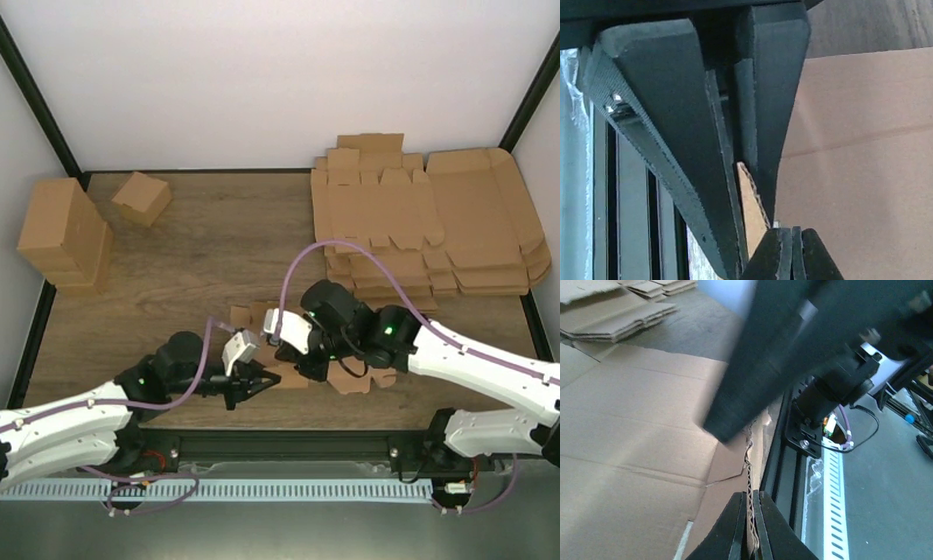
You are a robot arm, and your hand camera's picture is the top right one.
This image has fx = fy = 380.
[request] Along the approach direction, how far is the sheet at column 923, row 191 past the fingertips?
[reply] approx. 13.8 cm
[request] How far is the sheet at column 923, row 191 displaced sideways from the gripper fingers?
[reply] 9.0 cm right
